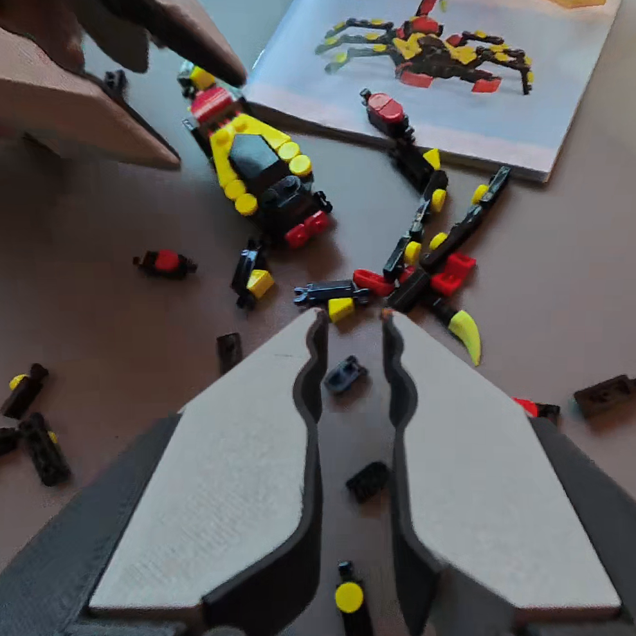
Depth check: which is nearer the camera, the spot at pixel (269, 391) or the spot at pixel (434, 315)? Between the spot at pixel (269, 391) and the spot at pixel (434, 315), the one closer to the camera is the spot at pixel (269, 391).
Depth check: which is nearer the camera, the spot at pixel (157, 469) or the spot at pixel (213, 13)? Between the spot at pixel (157, 469) and the spot at pixel (213, 13), the one closer to the camera is the spot at pixel (157, 469).
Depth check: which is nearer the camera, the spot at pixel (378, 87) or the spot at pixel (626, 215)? Between the spot at pixel (378, 87) and the spot at pixel (626, 215), the one closer to the camera is the spot at pixel (626, 215).
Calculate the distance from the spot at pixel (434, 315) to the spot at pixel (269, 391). The Euclidean distance from the spot at pixel (434, 315) to the spot at pixel (269, 391) measures 0.094 meters.
